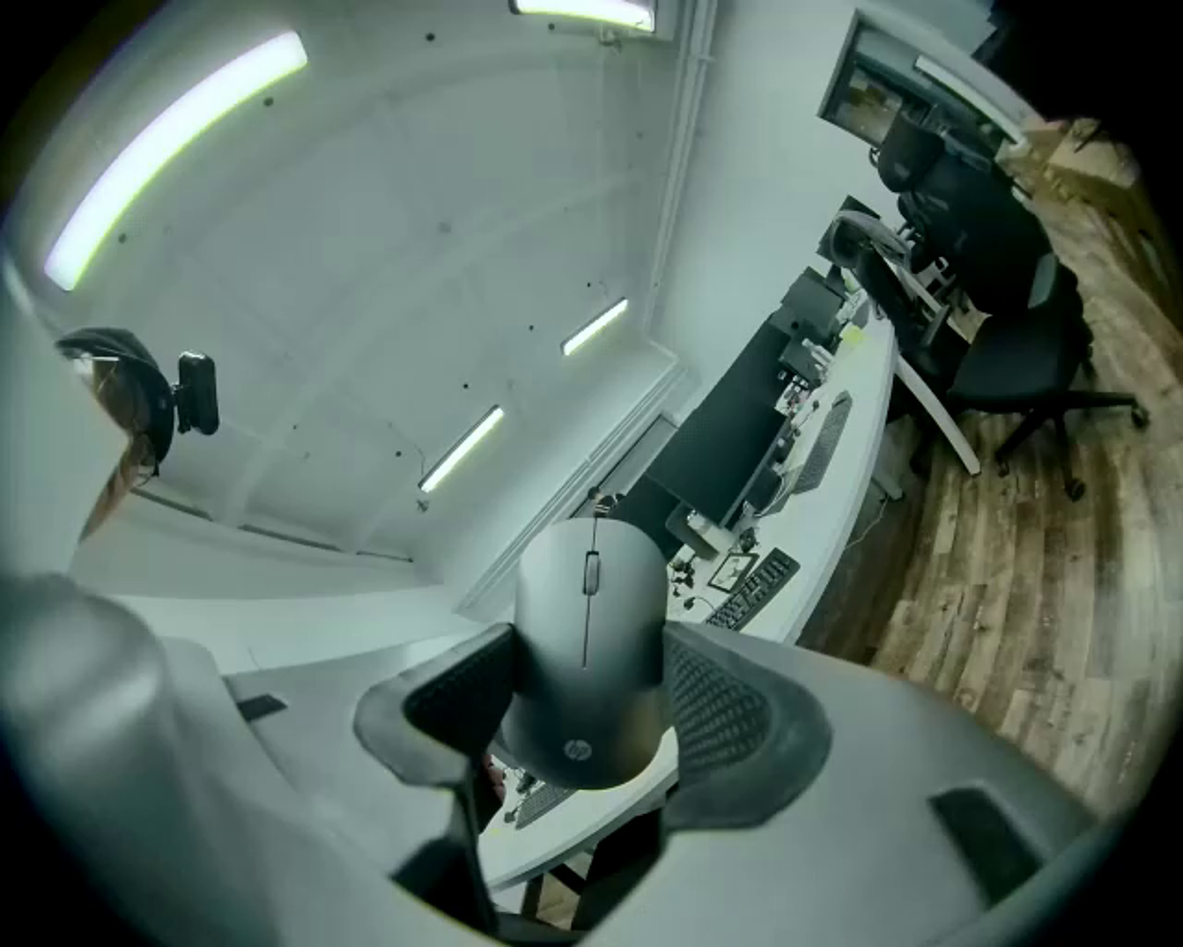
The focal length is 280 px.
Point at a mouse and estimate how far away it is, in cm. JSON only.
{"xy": [585, 722], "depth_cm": 8.9}
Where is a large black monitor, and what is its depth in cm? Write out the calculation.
Position in the image: (708, 465)
Edges: (682, 425), (754, 473)
Size in the image = sqrt((754 - 682)^2 + (473 - 425)^2) = 87 px
Real size ≈ 31.1 cm
Distance from the camera = focal length * real size / size in the image = 280 * 31.1 / 87 = 100.1 cm
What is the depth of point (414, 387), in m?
2.429
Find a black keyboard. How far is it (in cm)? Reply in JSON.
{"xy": [779, 566], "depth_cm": 59.8}
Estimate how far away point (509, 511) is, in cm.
372.4
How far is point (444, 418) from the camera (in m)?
2.956
